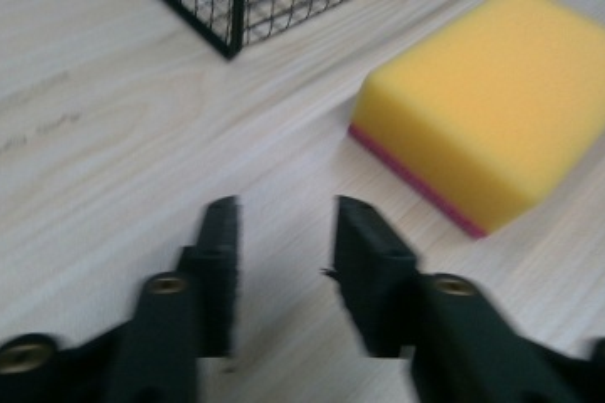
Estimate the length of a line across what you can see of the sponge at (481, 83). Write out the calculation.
Physical span ≈ 7.2 cm
Edges: (427, 37), (574, 162)
Apparent span = √((574 - 427)² + (162 - 37)²) = 193 px
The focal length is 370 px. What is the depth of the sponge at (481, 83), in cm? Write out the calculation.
Depth = focal length · physical span / apparent span = 370 · 7.2 / 193 = 13.8 cm
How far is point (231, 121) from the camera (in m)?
0.161
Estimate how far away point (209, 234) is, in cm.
8.1
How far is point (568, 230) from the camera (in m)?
0.142
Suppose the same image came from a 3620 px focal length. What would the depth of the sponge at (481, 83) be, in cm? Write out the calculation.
Depth = focal length · physical span / apparent span = 3620 · 7.2 / 193 = 135.0 cm
